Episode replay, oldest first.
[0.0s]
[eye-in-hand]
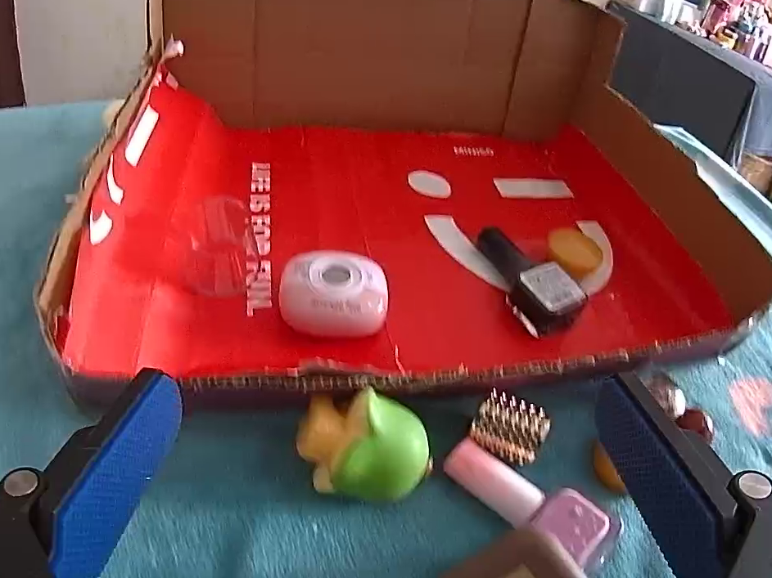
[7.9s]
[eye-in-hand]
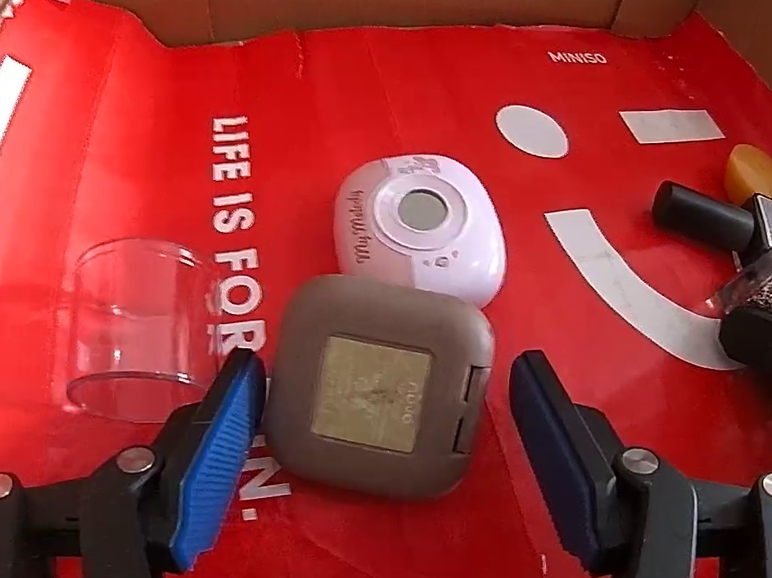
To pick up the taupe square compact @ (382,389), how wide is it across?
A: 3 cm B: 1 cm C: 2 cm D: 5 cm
D: 5 cm
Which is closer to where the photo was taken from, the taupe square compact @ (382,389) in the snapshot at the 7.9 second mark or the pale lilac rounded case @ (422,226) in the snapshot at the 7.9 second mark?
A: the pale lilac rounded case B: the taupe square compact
B: the taupe square compact
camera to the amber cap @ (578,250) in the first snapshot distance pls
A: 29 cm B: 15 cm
A: 29 cm
